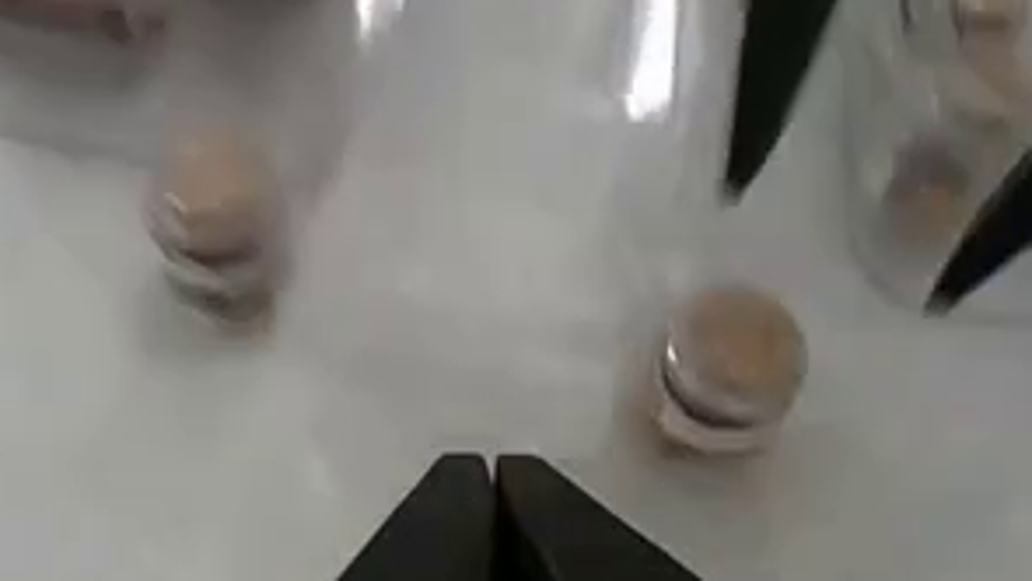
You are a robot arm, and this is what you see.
> Which way should the tan-lidded jar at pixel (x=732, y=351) be pushed to move it toward the middle of the photo, left or right?
left
> Would a person facing the camera need to reach to their left to get the tan-lidded jar?
yes
